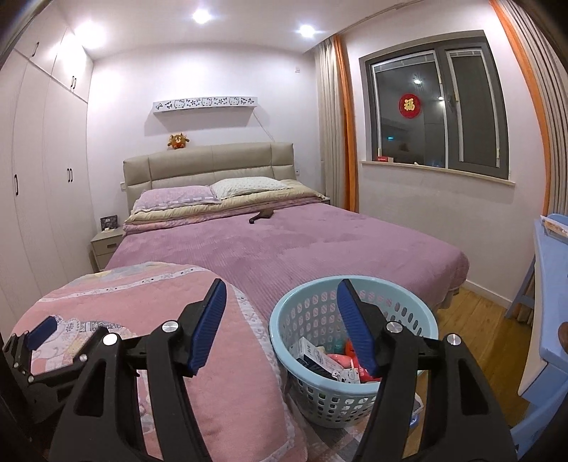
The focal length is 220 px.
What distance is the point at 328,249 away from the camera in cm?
97.4

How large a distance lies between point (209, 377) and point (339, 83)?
2693mm

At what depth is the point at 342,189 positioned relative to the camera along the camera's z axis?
7.882 ft

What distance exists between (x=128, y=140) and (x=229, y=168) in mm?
1194

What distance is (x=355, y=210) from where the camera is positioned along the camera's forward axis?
7.809ft

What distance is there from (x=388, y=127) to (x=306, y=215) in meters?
1.354

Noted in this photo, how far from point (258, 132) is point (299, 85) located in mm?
904

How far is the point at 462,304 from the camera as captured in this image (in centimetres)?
109.9

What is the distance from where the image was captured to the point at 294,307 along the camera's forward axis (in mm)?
373

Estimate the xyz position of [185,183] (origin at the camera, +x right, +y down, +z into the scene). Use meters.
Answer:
(-0.955, -0.453, 1.932)

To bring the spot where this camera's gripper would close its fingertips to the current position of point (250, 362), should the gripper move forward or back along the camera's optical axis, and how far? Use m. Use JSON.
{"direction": "forward", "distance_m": 0.092}

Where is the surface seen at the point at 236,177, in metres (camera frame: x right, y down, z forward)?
(-0.490, -0.546, 2.167)

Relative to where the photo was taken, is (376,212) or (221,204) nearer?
(221,204)

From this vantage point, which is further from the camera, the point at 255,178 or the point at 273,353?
the point at 255,178

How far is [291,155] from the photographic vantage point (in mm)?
2452

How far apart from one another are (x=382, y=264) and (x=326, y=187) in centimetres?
203.7

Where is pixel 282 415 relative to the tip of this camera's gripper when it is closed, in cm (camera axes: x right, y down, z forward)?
(-0.3, 15.7, 3.9)

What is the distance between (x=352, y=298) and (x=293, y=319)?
0.962ft

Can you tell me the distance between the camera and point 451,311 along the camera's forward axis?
1.058 m

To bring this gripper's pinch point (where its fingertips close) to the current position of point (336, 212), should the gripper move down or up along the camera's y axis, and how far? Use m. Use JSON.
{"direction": "up", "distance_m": 0.177}

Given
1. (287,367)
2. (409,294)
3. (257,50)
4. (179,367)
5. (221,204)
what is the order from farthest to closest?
1. (257,50)
2. (221,204)
3. (409,294)
4. (287,367)
5. (179,367)

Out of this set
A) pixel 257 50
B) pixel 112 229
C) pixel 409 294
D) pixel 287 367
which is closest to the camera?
pixel 287 367

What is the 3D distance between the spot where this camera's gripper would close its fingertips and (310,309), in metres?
0.307

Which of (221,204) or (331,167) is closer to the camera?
(221,204)

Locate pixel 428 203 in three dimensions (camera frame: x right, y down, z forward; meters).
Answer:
(1.241, -0.232, 1.577)

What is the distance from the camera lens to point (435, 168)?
144.4 cm

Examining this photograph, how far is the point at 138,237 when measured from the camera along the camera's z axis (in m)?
1.247
